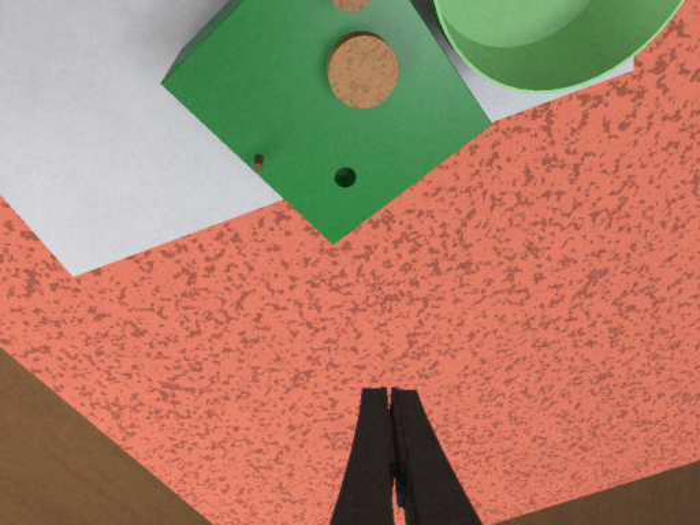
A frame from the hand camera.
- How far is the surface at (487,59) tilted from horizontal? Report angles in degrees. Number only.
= 79
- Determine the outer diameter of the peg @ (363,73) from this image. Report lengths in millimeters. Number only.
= 33
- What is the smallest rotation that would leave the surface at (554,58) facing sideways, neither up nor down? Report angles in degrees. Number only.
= 11
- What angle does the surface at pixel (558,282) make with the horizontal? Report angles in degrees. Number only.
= 0
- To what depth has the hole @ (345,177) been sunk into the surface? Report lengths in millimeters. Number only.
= 15
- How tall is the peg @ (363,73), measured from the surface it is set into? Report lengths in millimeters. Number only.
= 10
